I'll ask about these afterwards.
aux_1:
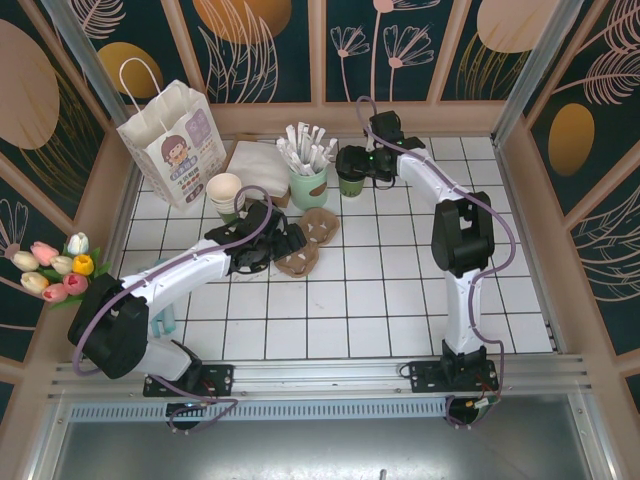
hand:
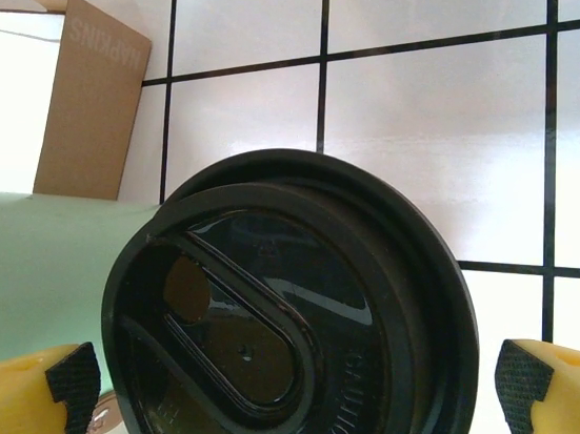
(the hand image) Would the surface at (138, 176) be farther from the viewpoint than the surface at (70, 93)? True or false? True
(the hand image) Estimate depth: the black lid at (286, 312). 8.2 cm
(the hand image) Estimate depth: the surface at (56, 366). 7.9 cm
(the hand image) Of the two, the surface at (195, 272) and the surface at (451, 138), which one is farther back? The surface at (451, 138)
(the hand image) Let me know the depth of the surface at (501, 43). 17.7 cm
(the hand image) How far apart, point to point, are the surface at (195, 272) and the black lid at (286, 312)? 2.6 cm
